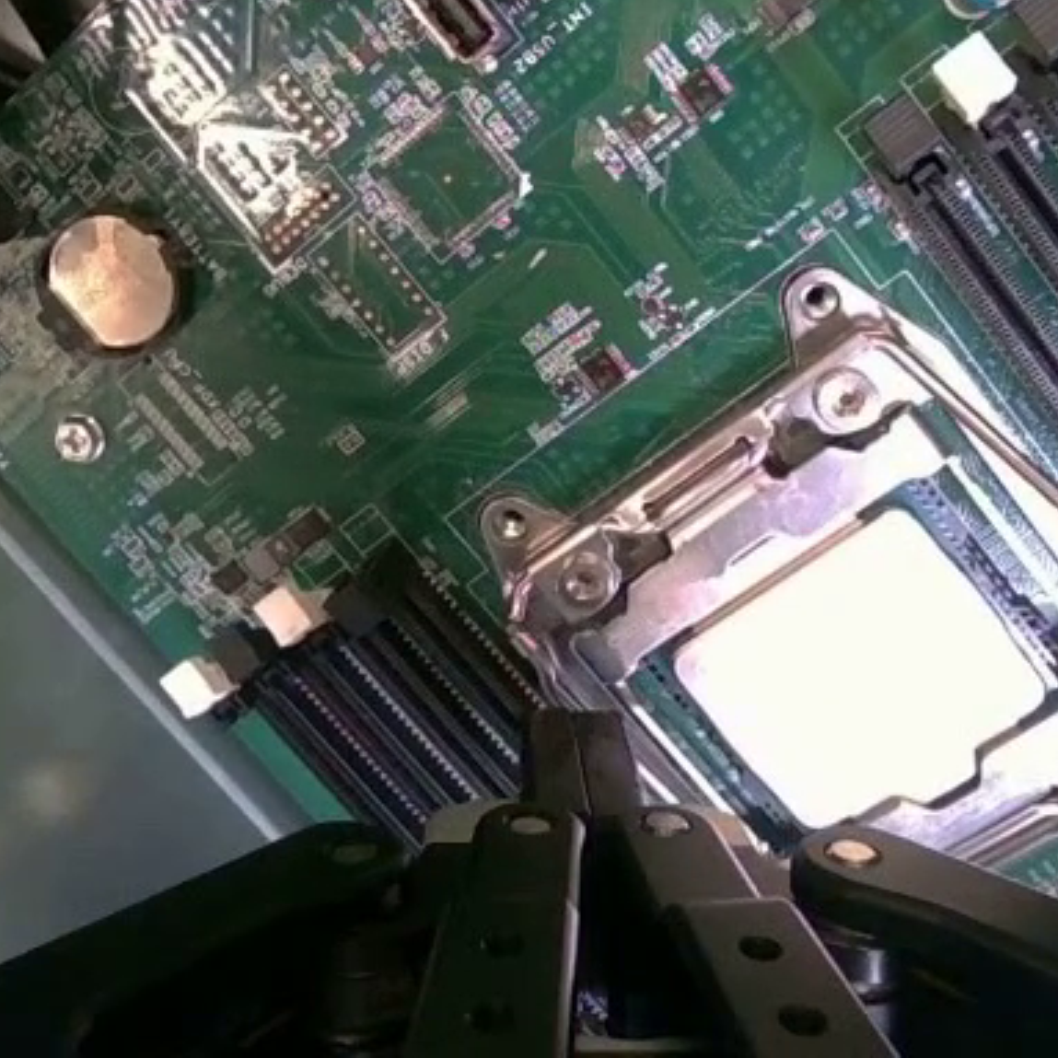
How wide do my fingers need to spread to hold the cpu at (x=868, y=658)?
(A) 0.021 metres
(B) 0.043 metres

B

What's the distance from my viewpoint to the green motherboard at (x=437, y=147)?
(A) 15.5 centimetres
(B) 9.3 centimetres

A

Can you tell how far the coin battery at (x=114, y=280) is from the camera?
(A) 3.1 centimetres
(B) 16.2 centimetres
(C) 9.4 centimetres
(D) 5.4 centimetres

B

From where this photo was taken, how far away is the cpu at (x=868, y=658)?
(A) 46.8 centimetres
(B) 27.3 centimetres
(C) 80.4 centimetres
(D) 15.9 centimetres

D

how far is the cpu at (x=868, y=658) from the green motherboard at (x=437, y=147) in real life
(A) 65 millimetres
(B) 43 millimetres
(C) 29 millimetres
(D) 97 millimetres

D

